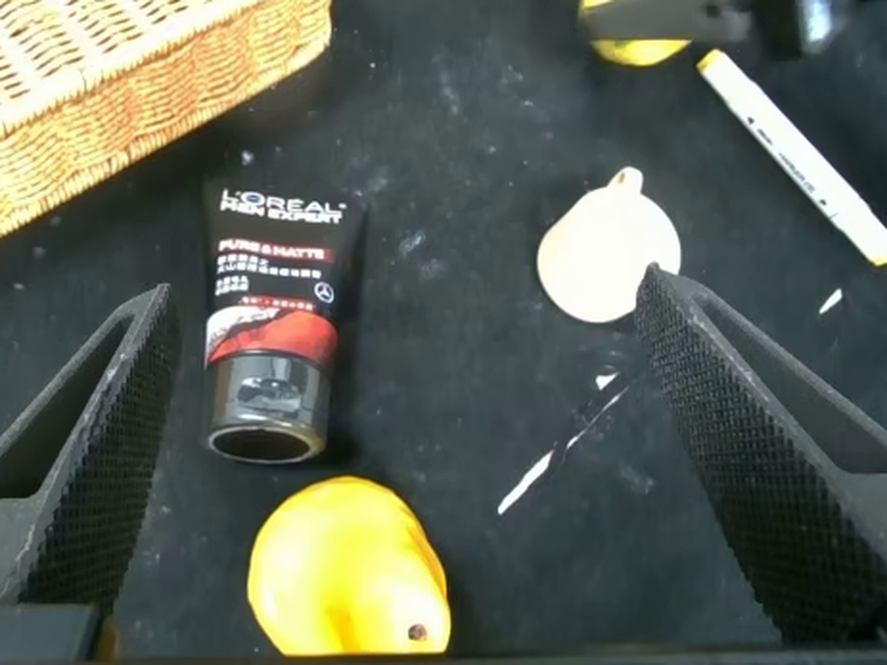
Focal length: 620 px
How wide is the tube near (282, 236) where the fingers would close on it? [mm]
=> roughly 50 millimetres
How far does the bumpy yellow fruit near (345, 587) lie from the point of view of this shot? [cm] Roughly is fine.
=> 19 centimetres from the camera.
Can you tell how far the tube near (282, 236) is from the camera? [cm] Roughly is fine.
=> Estimated at 27 centimetres.
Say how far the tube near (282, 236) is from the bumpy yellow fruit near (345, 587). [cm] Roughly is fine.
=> Roughly 15 centimetres in a straight line.
